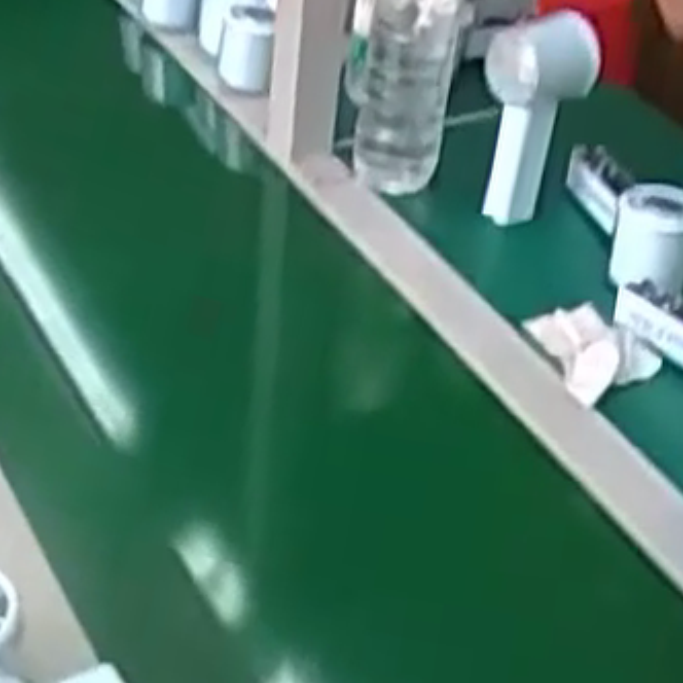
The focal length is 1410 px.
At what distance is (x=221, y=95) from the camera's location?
1118 millimetres

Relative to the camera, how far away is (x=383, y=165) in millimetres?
1007

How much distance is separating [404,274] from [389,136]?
0.354 ft

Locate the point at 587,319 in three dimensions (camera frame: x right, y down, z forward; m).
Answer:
(0.157, -0.014, 0.914)

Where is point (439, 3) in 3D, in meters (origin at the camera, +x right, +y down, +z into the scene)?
(0.064, -0.222, 0.919)

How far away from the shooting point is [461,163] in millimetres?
1081

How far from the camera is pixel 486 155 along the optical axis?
1.060m

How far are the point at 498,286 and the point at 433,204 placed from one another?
0.076 meters

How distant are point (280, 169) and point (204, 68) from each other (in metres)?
0.140

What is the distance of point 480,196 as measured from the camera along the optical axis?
1040mm

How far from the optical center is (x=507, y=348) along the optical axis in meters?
0.905

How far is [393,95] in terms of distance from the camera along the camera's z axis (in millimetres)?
997

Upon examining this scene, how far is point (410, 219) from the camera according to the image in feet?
3.400

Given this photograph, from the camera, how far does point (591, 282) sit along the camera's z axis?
0.976 m

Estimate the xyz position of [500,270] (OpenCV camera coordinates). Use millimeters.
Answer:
(114, -52, 1025)

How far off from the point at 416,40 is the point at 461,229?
0.494 ft
